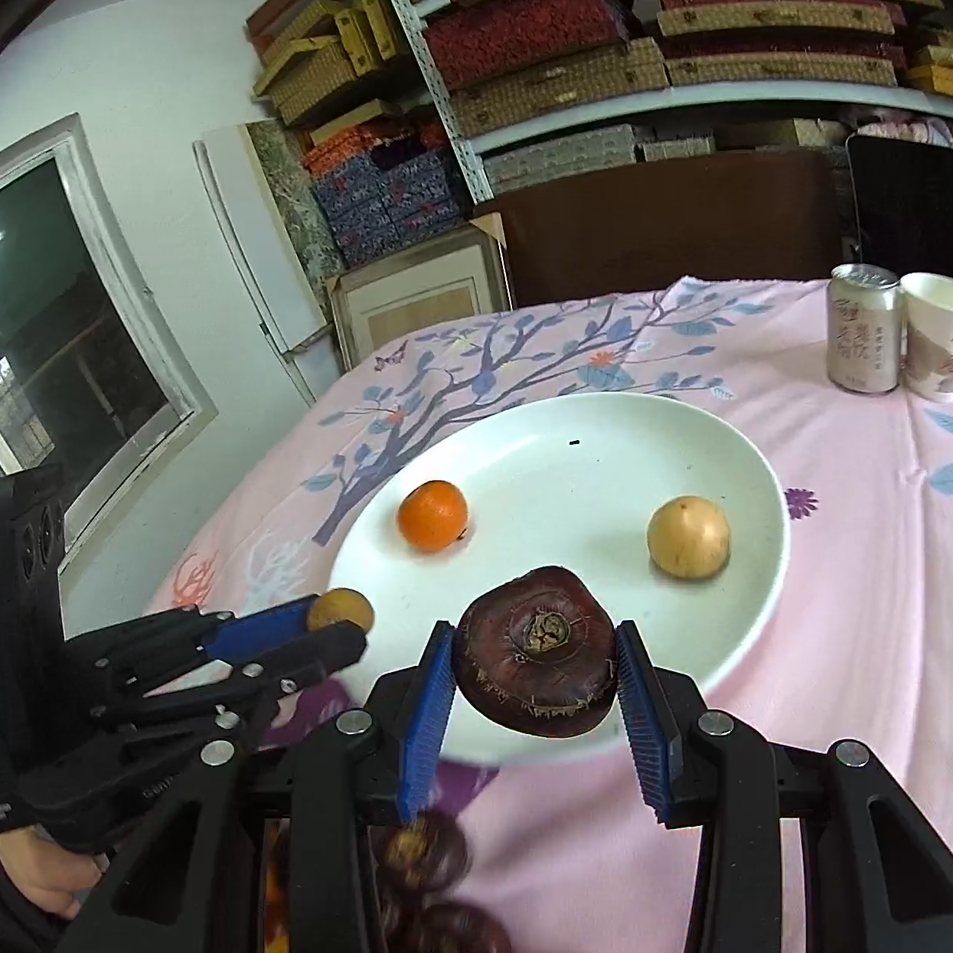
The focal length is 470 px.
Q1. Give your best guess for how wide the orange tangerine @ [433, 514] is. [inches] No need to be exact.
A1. 2 in

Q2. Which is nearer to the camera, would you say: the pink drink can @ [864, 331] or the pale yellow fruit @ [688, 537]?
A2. the pale yellow fruit

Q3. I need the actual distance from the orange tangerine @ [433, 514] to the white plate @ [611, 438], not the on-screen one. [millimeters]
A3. 133 mm

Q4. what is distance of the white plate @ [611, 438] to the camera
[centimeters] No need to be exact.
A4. 32 cm

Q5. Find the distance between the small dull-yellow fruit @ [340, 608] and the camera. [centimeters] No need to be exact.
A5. 17 cm

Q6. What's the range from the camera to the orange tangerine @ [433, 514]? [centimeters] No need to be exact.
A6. 27 cm

